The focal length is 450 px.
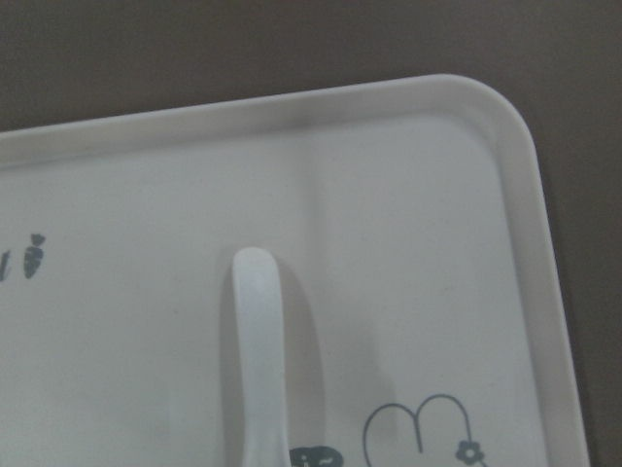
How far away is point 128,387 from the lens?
0.172m

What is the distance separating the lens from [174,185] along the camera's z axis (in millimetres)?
176

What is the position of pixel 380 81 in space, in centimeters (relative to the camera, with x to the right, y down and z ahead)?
(2.8, -6.2, 18.2)

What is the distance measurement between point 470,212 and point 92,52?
163 millimetres

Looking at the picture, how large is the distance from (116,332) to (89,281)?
2.2cm

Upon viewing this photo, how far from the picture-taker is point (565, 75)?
0.185m

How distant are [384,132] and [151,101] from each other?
0.093m

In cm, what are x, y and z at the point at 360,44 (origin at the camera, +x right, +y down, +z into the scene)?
(2.0, -7.8, 18.3)

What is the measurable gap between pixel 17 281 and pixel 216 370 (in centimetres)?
8.3

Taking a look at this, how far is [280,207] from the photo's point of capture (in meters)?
0.177

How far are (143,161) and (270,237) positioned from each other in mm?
58

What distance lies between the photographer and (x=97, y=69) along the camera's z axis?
179 mm

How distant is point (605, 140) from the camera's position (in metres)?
0.184

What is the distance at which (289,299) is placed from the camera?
17.5 cm

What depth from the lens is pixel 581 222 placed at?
18.2 cm

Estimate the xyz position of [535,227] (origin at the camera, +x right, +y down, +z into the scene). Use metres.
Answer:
(0.087, -0.003, 0.175)

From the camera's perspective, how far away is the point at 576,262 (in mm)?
181

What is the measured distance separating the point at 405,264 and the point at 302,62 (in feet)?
0.296
